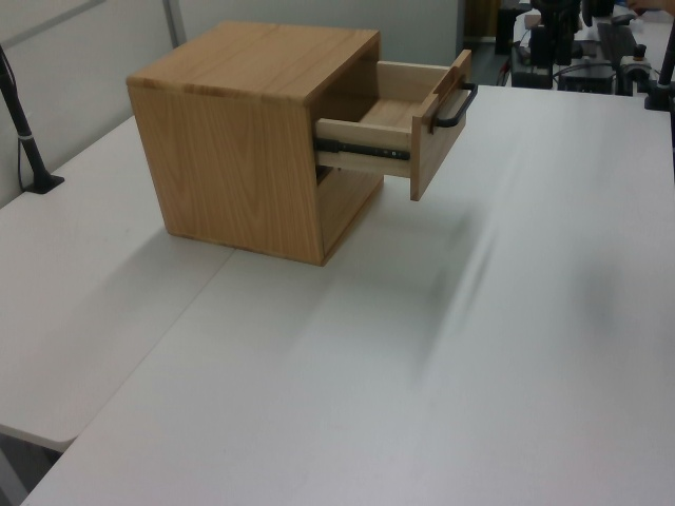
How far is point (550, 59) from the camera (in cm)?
96.5
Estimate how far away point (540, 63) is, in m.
0.955
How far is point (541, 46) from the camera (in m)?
0.942
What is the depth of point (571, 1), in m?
0.929
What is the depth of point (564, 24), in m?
0.957
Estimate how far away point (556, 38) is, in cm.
96.9
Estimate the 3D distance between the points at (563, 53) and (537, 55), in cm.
10.0
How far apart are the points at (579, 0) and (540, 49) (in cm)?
8.8
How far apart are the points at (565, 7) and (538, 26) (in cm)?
4.7
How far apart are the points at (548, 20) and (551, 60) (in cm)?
5.7
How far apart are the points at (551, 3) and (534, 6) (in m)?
0.029
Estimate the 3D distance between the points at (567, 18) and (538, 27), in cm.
7.7
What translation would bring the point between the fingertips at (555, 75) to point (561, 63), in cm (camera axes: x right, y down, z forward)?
2.0, -2.7, 2.8
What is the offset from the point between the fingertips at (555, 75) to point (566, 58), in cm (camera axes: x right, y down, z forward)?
2.5, -3.2, 1.8
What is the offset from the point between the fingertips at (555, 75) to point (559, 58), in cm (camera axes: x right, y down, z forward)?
1.5, -3.4, 2.5
